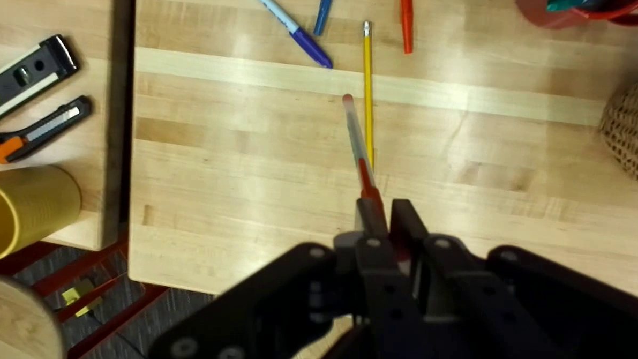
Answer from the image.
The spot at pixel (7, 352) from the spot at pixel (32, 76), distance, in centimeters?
I'd say 81 cm.
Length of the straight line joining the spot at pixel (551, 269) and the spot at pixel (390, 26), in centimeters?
Estimated: 35 cm.
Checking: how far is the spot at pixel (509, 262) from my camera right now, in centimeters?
I'd estimate 12 cm.
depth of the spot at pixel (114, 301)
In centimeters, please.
Close to 161 cm.
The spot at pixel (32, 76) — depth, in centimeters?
It's 44 cm away.
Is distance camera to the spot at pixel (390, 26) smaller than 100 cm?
Yep.
